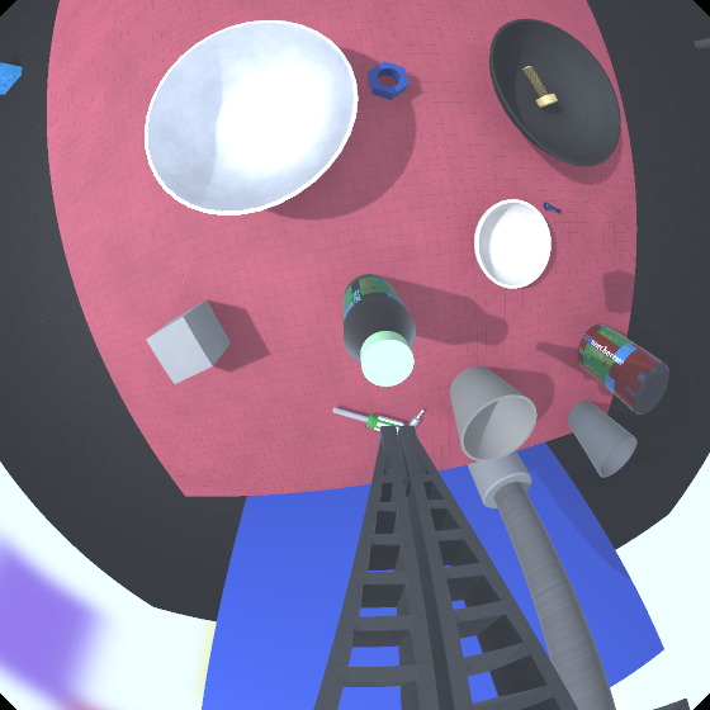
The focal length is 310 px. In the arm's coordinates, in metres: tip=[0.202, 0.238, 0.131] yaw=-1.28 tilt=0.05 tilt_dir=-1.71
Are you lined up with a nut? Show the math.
Nut: pixel (391, 72)
Where the gripper would land: (380, 363)
Error right in the picture ~ 0.019 m
Error up in the picture ~ 0.225 m
Picture right, in the arm's axes = (cos(yaw), sin(yaw)) = (cos(-1.28), sin(-1.28)) = (0.287, -0.958)
Picture up, in the arm's axes = (-sin(yaw), cos(yaw)) = (0.958, 0.287)
Move = error right * picture right + error up * picture up = 0.019 * (0.287, -0.958) + 0.225 * (0.958, 0.287) = (0.221, 0.046) m
New position = tip + move = (0.202, 0.238) + (0.221, 0.046) = (0.423, 0.284) m
Distance to move = sqrt(0.221**2 + 0.046**2) = 0.226 m
Lined up (within 0.02 m)? 0.226 >= 0.02, so no
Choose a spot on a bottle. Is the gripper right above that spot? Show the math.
Bottle: pixel (379, 326)
Where the gripper would land: (380, 363)
Error right in the picture ~ 0.000 m
Error up in the picture ~ 0.015 m
Picture right, in the arm's axes = (cos(yaw), sin(yaw)) = (cos(-1.28), sin(-1.28)) = (0.287, -0.958)
Picture up, in the arm's axes = (-sin(yaw), cos(yaw)) = (0.958, 0.287)
Move = error right * picture right + error up * picture up = 0.000 * (0.287, -0.958) + 0.015 * (0.958, 0.287) = (0.014, 0.004) m
New position = tip + move = (0.202, 0.238) + (0.014, 0.004) = (0.216, 0.242) m
Distance to move = sqrt(0.014**2 + 0.004**2) = 0.015 m
Lined up (within 0.02 m)? 0.015 < 0.02, so yes
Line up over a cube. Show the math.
Cube: pixel (189, 342)
Where the gripper would land: (380, 363)
Error right in the picture ~ -0.163 m
Error up in the picture ~ -0.023 m (measured in the arm's xy plane; from this camera angle, the point appears above the landing spot)
Picture right, in the arm's axes = (cos(yaw), sin(yaw)) = (cos(-1.28), sin(-1.28)) = (0.287, -0.958)
Picture up, in the arm's axes = (-sin(yaw), cos(yaw)) = (0.958, 0.287)
Move = error right * picture right + error up * picture up = -0.163 * (0.287, -0.958) + (-0.023) * (0.958, 0.287) = (-0.069, 0.150) m
New position = tip + move = (0.202, 0.238) + (-0.069, 0.150) = (0.133, 0.388) m
Distance to move = sqrt((-0.069)**2 + 0.150**2) = 0.165 m
Lined up to begin with (within 0.02 m)? 0.165 >= 0.02, so no
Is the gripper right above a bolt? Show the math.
Bolt: pixel (550, 207)
Where the gripper would land: (380, 363)
Error right in the picture ~ 0.192 m
Error up in the picture ~ 0.113 m
Picture right, in the arm's axes = (cos(yaw), sin(yaw)) = (cos(-1.28), sin(-1.28)) = (0.287, -0.958)
Picture up, in the arm's axes = (-sin(yaw), cos(yaw)) = (0.958, 0.287)
Move = error right * picture right + error up * picture up = 0.192 * (0.287, -0.958) + 0.113 * (0.958, 0.287) = (0.163, -0.152) m
New position = tip + move = (0.202, 0.238) + (0.163, -0.152) = (0.365, 0.086) m
Distance to move = sqrt(0.163**2 + (-0.152)**2) = 0.223 m
Lined up (within 0.02 m)? 0.223 >= 0.02, so no
